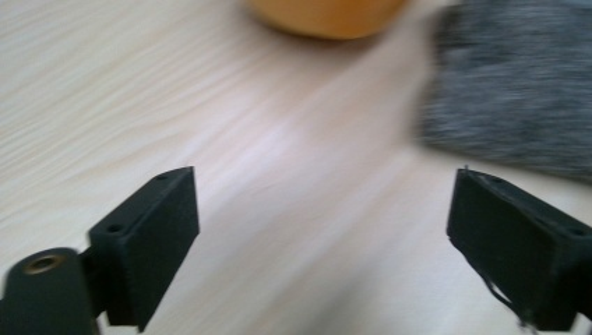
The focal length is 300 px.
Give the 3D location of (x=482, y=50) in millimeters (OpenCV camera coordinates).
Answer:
(114, -72, 185)

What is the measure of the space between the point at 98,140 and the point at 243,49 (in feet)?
0.363

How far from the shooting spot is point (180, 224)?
8.5 centimetres

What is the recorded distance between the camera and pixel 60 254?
6.2 cm

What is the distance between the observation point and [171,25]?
0.225m

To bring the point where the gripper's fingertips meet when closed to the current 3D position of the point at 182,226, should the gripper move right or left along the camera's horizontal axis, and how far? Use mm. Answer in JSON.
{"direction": "left", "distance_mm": 42}

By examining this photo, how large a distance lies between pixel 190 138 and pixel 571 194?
215 mm

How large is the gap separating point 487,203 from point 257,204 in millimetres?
109

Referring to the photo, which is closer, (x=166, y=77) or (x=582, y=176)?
(x=582, y=176)

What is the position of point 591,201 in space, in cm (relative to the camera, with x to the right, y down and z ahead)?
(15.7, 1.8, 16.0)

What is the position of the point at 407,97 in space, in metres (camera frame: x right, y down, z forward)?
(0.071, -0.045, 0.194)

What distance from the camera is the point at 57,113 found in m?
0.189

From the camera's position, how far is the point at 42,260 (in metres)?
0.061

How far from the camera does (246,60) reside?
20.8cm

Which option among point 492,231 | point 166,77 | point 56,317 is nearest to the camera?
point 56,317

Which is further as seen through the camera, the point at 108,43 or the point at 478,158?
the point at 108,43

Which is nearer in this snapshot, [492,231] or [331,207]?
[492,231]

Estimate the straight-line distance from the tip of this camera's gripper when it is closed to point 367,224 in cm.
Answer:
5.5

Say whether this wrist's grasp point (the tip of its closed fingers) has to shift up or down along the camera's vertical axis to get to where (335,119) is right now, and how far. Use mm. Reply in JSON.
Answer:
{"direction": "up", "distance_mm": 37}

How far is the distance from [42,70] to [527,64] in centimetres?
31.1

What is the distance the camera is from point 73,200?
0.163m

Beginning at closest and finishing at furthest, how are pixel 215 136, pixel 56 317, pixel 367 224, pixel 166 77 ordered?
pixel 56 317 < pixel 367 224 < pixel 215 136 < pixel 166 77

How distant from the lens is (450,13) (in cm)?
21.5

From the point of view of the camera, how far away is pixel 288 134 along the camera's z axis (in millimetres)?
182

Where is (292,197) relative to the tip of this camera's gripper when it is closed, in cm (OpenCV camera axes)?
(-1.2, 0.9, 5.0)

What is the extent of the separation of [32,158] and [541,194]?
0.939 ft

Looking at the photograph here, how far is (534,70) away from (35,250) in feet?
0.944
